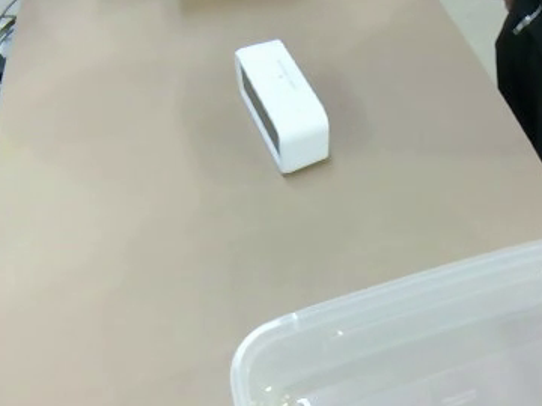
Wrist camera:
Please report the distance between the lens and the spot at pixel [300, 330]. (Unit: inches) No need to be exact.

The camera is 14 in from the spot at pixel [300, 330].

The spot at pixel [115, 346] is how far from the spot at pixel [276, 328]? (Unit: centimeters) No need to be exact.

My estimate is 19 cm.

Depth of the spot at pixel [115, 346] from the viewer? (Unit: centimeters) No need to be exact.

It's roughly 46 cm from the lens.

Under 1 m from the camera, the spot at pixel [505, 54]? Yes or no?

Yes.

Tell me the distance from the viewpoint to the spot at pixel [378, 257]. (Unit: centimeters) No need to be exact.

Approximately 48 cm.

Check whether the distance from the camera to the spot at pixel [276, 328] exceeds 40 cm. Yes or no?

No.

